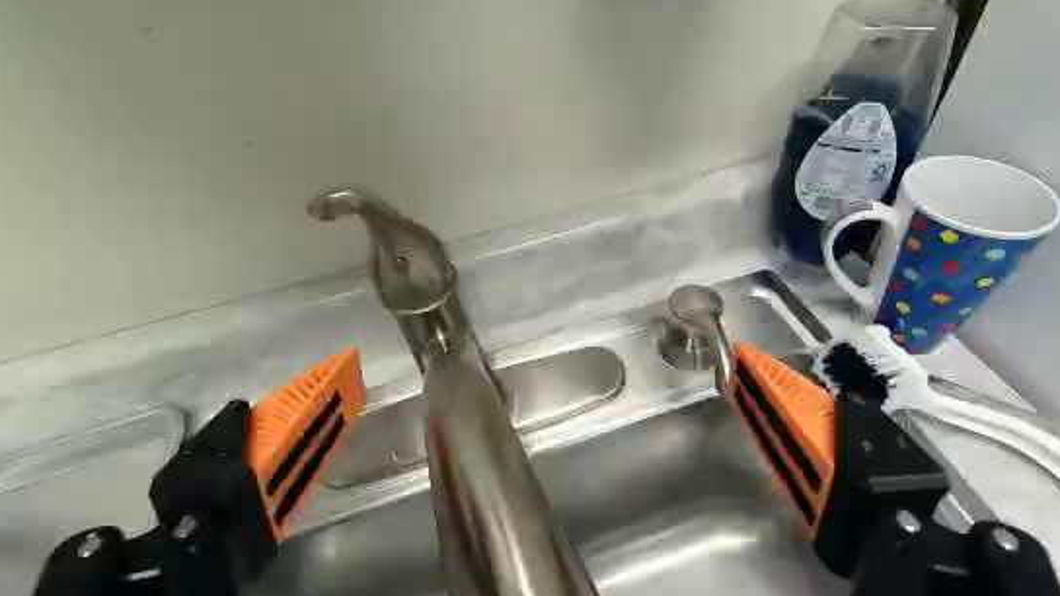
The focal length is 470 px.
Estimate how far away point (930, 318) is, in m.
0.35
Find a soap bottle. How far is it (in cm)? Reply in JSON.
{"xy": [836, 154], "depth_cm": 35.6}
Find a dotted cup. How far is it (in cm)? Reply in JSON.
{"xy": [959, 273], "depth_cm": 30.8}
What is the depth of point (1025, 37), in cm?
29.8
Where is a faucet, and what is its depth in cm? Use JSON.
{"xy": [497, 532], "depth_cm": 14.1}
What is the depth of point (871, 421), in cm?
12.2
